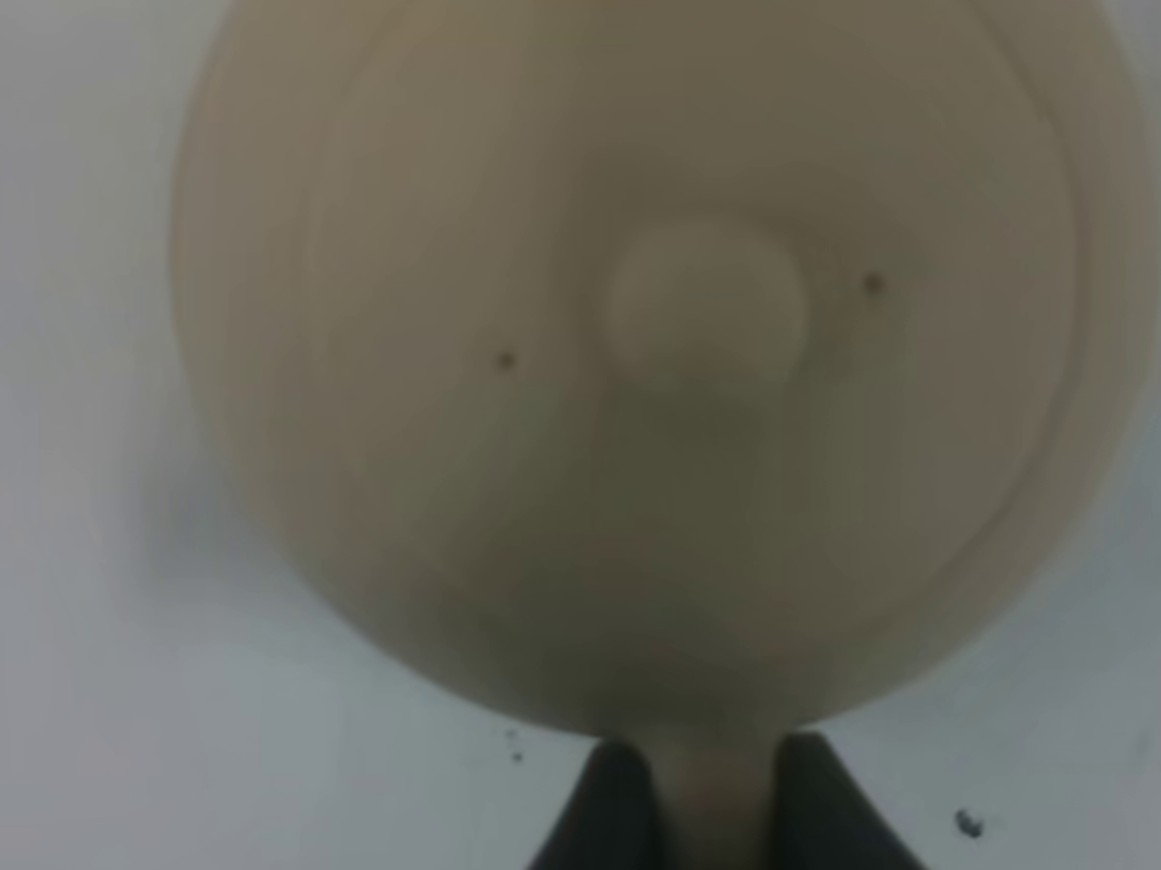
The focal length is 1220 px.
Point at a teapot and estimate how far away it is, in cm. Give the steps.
Pixel: (673, 359)
Endpoints: (231, 472), (1104, 472)
Size in the image = 1104 − 231 = 873 px
True size ≈ 11.0 cm
Distance = focal length × true size / size in the image = 1220 × 11.0 / 873 = 15.4 cm
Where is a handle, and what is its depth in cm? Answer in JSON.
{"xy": [709, 848], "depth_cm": 10.7}
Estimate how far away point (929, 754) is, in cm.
16.8
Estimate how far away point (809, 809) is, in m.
0.099
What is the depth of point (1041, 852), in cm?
17.2
